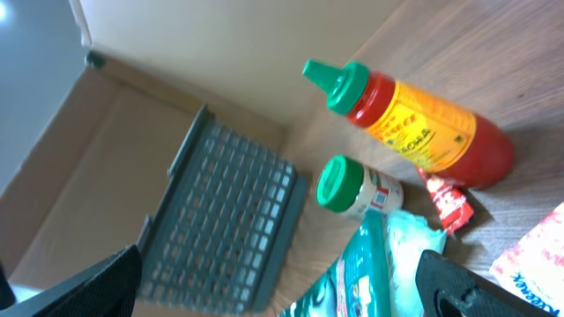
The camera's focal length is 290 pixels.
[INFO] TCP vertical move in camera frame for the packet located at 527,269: down
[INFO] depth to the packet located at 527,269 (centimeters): 16.7
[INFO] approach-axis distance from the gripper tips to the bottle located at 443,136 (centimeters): 12.7
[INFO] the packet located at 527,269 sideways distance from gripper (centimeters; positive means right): +14.6
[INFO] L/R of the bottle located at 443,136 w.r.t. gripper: right
